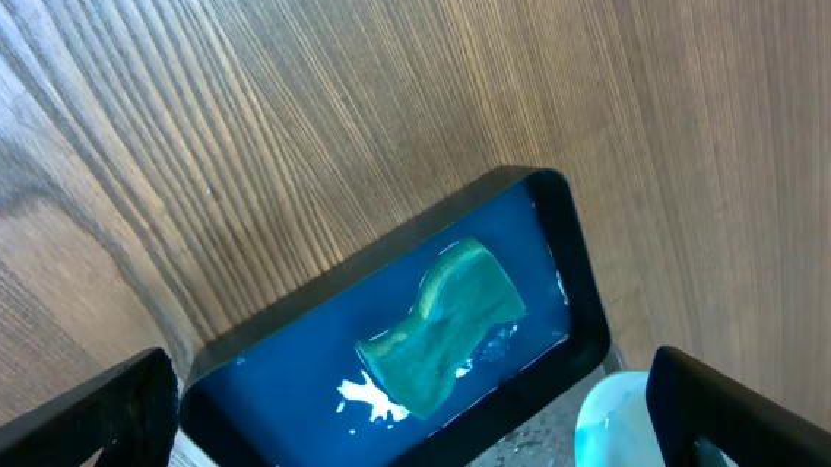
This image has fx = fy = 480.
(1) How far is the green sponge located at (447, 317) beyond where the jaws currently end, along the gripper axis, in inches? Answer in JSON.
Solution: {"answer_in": 7.1}
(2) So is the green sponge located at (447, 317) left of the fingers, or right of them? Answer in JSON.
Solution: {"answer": "right"}
